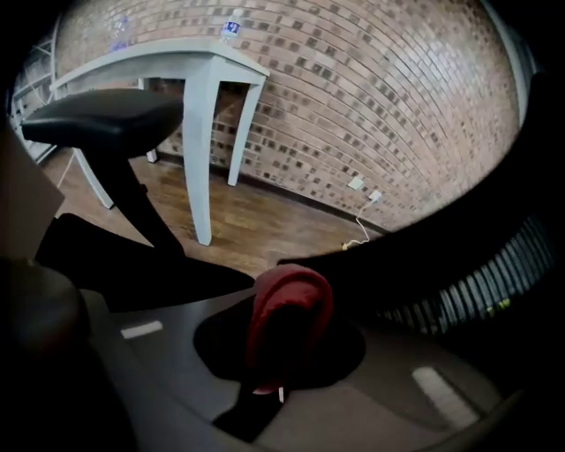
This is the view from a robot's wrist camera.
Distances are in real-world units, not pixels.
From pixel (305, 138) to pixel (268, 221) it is 596 mm.
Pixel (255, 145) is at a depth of 785 mm.
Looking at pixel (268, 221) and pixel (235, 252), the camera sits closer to pixel (235, 252).
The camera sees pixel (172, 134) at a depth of 671 mm.
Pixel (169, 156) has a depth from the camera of 800 mm.
